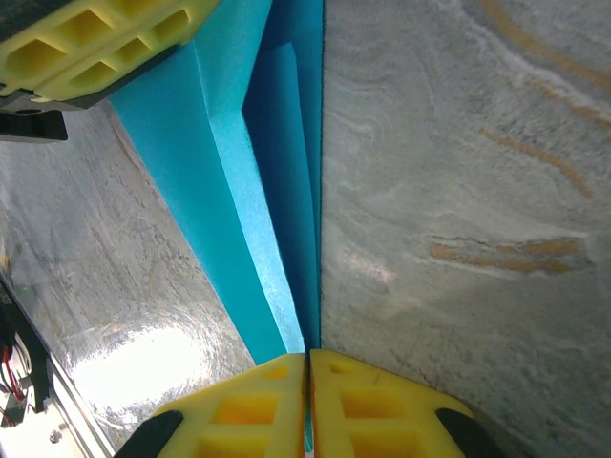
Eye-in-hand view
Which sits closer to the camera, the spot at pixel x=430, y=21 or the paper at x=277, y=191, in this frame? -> The spot at pixel x=430, y=21
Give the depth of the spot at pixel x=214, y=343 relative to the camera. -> 12.6 centimetres
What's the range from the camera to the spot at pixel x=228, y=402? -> 7.0 centimetres
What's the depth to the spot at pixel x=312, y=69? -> 7.8 centimetres
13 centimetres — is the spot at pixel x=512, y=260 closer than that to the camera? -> Yes
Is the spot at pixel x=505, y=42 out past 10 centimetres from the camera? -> No
